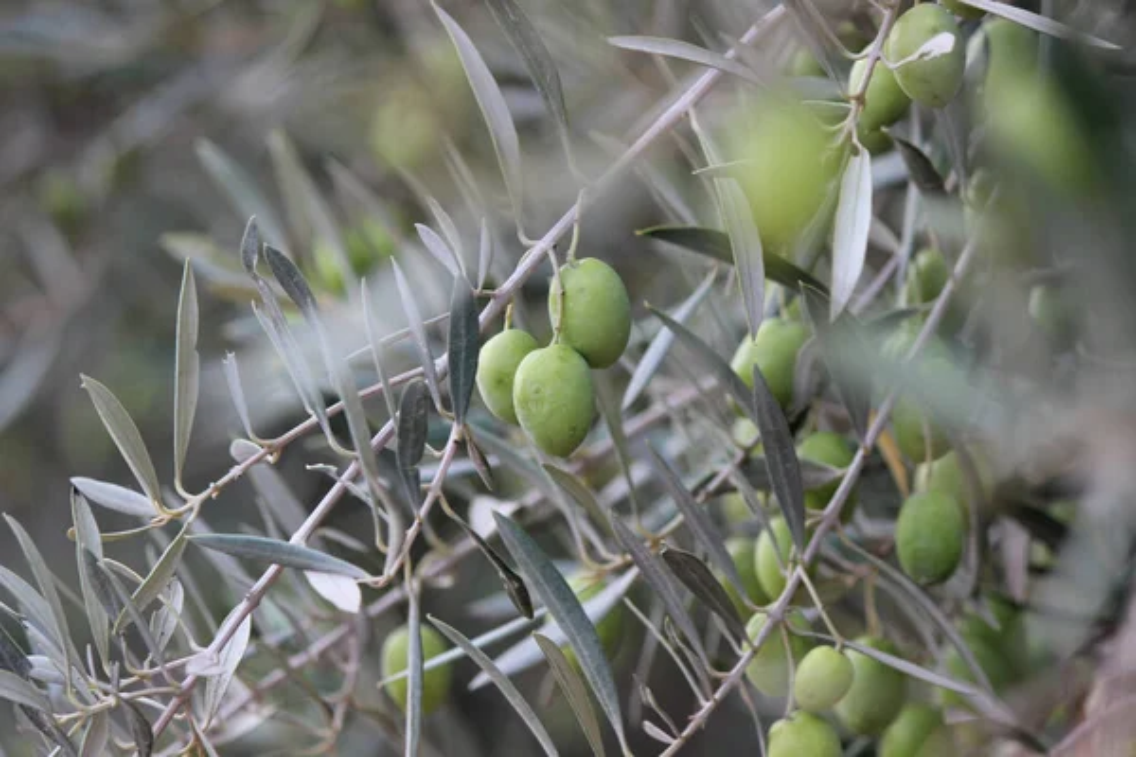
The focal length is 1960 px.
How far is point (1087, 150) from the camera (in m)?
0.275
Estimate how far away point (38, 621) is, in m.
0.352
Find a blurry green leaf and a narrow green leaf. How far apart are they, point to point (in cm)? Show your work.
Blurry green leaf: pixel (186, 369), depth ≈ 35.5 cm
Narrow green leaf: pixel (565, 617), depth ≈ 35.2 cm
Offset across the image ≈ 8.2 cm
Depth offset = 35.5 - 35.2 = 0.3 cm
Total distance = √(offset across the image² + depth offset²) = √(8.2² + 0.3²) = 8.2 cm
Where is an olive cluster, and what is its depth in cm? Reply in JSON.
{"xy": [561, 362], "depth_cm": 33.8}
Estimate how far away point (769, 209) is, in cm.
36.8
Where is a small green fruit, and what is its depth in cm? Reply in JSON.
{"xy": [553, 398], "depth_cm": 33.5}
